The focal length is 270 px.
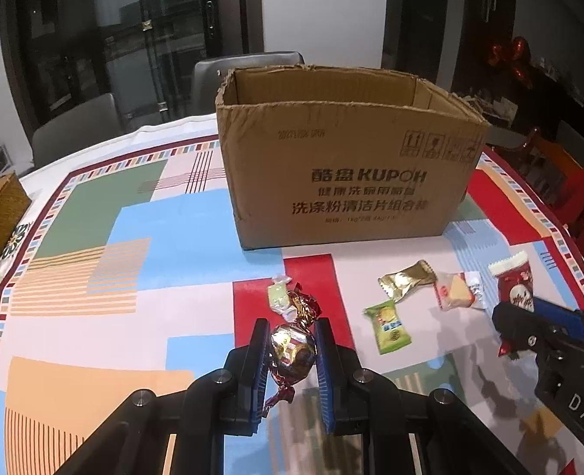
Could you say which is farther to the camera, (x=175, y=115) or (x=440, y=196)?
(x=175, y=115)

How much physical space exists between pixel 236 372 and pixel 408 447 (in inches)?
2.32

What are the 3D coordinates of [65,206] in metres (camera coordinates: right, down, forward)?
(-0.412, -0.067, 0.354)

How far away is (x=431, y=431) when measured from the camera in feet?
0.171

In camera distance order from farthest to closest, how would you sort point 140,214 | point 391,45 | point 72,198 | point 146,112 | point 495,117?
point 391,45 → point 495,117 → point 146,112 → point 72,198 → point 140,214

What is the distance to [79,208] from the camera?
1.133 ft

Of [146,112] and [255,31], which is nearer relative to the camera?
[255,31]

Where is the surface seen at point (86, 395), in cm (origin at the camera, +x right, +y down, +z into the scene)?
(-18.7, 13.8, 15.4)

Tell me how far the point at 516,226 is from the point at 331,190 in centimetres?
32.1

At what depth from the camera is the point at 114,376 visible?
172 millimetres

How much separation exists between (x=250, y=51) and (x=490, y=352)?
1.372m

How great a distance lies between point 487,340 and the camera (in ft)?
0.622

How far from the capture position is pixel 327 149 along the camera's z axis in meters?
0.189

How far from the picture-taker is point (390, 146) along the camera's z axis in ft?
0.618

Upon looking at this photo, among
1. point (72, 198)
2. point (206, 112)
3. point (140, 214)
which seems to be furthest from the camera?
point (206, 112)

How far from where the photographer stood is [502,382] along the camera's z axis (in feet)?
0.520

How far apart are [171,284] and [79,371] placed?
13.6 centimetres

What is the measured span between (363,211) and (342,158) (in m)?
0.063

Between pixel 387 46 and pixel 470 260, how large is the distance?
139.58 inches

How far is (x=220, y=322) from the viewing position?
0.214 meters

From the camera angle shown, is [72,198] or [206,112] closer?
[72,198]

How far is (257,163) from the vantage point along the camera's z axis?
0.193 m

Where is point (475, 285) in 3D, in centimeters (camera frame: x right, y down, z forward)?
(18.9, 4.6, 22.3)
